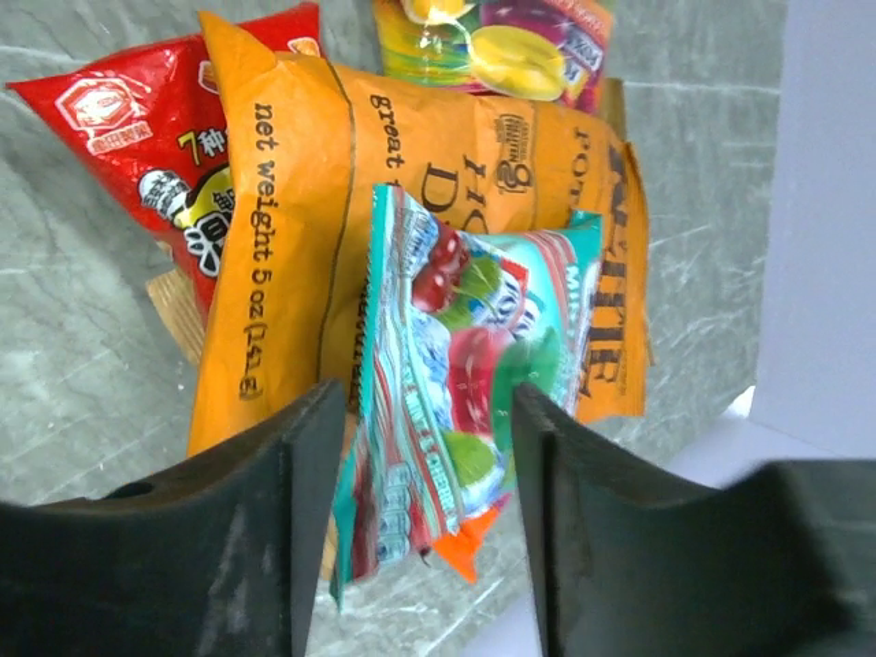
Q1. Which sits closer to the frame's left border: the orange packet at [320, 130] or the multicolour packet at [524, 48]?
A1. The orange packet

Q2. After the multicolour packet at [524, 48] and the orange packet at [320, 130] trade places, the multicolour packet at [524, 48] ends up on which side of where it started in the image, left or right?
A2. Left

